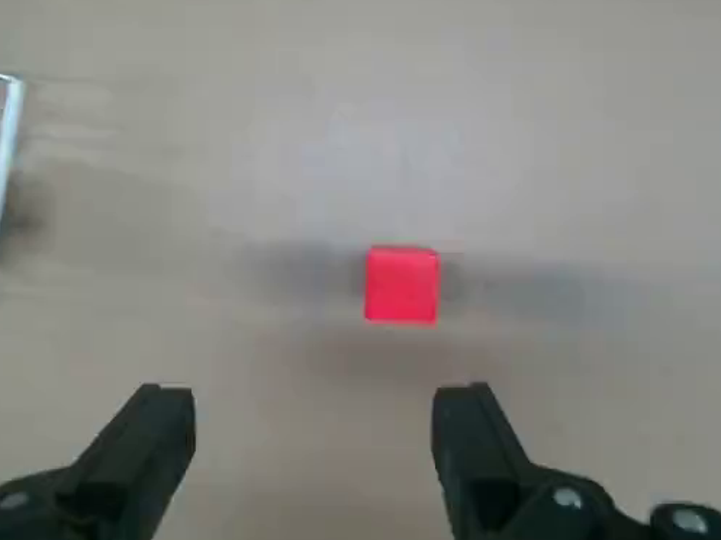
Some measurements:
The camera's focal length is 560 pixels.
Wider than 3.5 cm? I mean the red cube. (Y/N)

Y

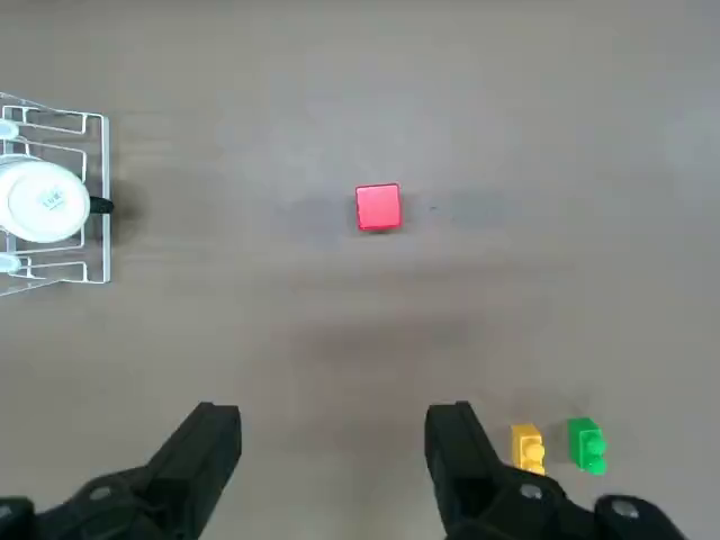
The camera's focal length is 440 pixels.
Wider than 2 cm? I mean the red wooden cube. (Y/N)

Y

